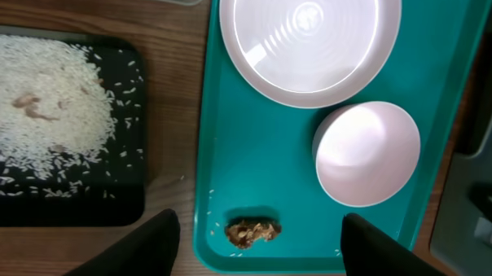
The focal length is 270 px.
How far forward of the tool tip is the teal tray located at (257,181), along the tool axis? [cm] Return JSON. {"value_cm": 19.1}
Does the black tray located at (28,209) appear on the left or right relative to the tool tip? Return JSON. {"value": "left"}
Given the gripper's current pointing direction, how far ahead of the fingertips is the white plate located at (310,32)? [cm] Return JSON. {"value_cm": 22.7}
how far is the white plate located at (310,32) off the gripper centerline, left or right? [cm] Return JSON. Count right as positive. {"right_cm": 5.2}
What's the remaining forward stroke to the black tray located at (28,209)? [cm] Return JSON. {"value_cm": 14.1}
